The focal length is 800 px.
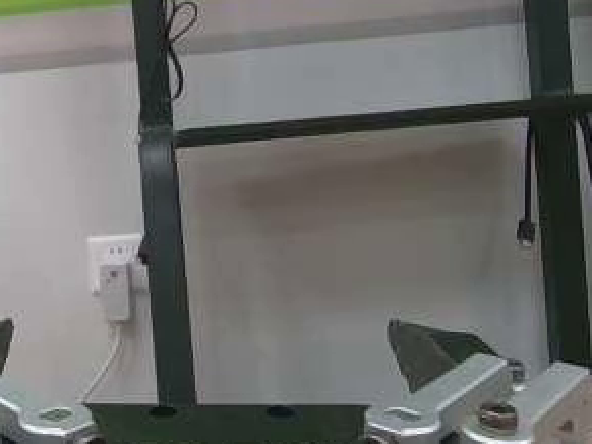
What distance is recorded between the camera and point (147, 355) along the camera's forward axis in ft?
3.94

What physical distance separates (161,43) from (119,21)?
16.3 centimetres

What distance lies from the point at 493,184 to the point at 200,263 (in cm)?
44.4

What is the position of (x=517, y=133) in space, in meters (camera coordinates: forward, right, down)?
(1.218, 0.316, -0.131)

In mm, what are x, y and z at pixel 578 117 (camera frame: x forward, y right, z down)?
(993, 327, -125)

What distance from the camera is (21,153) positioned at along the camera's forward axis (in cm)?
114.7

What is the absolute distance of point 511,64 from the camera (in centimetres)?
120.4

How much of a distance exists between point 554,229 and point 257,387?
47.6 cm

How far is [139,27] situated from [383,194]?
43.8 centimetres

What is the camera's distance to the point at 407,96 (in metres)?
1.20

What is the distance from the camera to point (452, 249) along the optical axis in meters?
1.23

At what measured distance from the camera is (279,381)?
1232 mm

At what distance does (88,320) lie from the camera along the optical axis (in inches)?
46.89

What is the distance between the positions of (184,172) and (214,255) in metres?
0.13

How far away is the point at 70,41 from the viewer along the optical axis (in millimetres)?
1132

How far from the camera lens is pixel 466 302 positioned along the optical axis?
4.078ft

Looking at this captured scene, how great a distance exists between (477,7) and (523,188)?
272 millimetres

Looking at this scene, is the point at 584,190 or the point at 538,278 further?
the point at 538,278

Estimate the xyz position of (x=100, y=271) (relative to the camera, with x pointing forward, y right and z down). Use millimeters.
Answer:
(1158, -289, 75)
